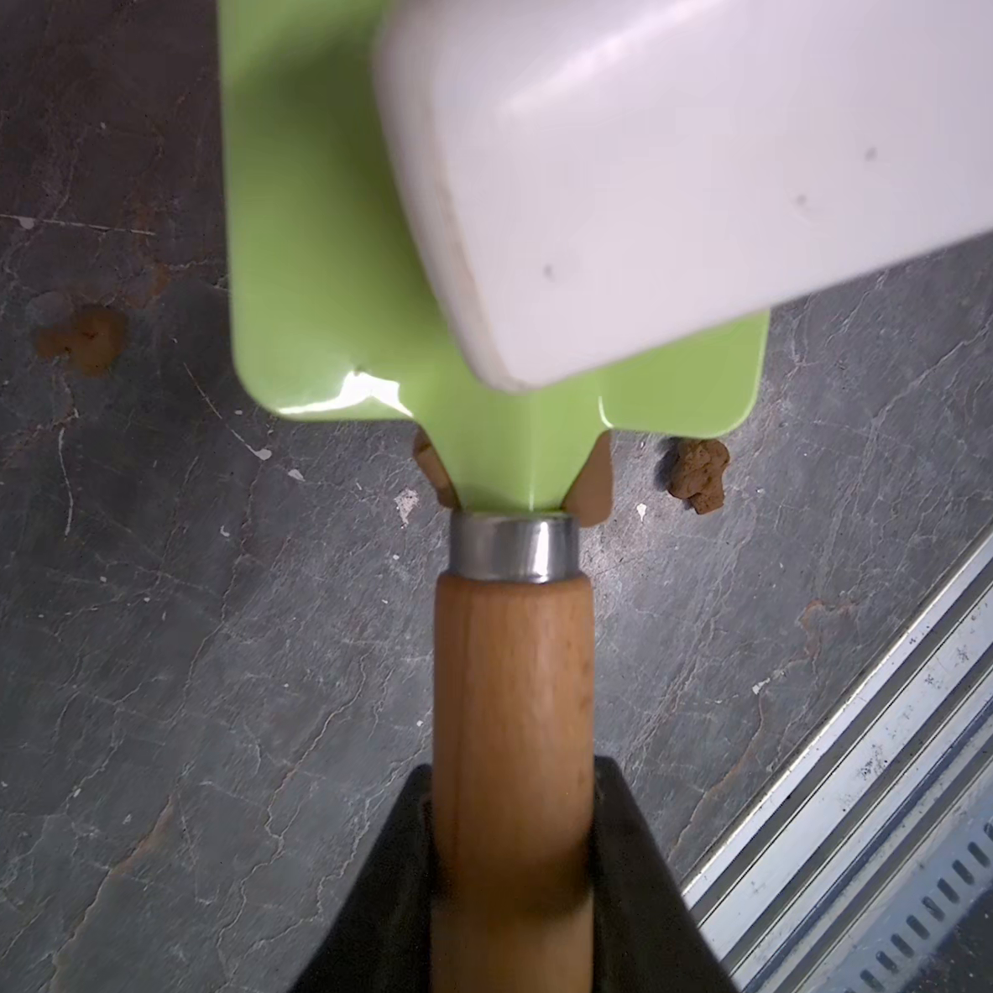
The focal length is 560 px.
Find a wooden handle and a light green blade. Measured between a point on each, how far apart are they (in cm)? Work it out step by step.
Wooden handle: at (511, 778), depth: about 6.7 cm
Light green blade: at (343, 341), depth: about 6.7 cm
Offset in the image plane: about 5.3 cm
Depth offset = 6.7 - 6.7 = 0.0 cm
Total distance = sqrt(offset in the image plane^2 + depth offset^2) = sqrt(5.3^2 + 0.0^2) = 5.3 cm
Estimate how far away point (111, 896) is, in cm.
20.1
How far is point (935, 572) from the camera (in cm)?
24.7
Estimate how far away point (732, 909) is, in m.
0.249
